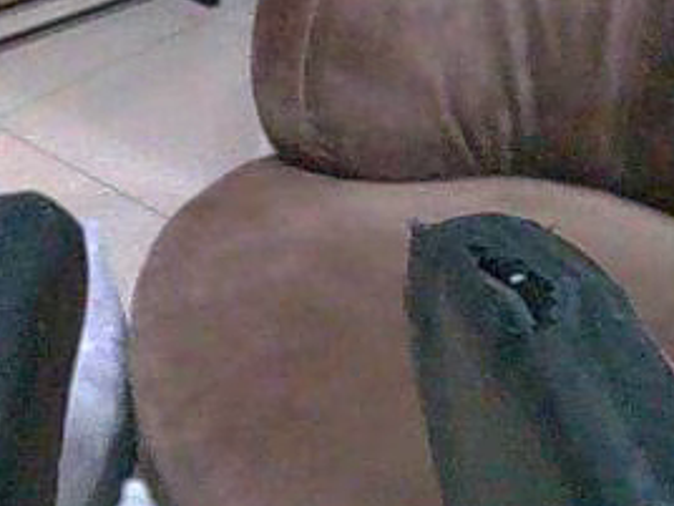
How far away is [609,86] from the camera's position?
894 millimetres

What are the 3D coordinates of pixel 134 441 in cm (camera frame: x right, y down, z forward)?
(-14.8, 13.8, 74.8)

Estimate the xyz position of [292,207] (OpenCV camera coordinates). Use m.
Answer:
(-0.037, -0.038, 0.859)

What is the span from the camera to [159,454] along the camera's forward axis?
2.266ft

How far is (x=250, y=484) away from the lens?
2.091 ft

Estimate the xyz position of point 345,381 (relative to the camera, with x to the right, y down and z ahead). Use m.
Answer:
(0.004, 0.083, 0.683)

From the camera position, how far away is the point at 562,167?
941 mm

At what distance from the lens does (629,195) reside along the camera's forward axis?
93.5 centimetres

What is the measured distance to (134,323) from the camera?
784 millimetres

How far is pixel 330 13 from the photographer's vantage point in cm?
84.6

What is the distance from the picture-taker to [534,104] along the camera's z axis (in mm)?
908

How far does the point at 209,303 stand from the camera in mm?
755
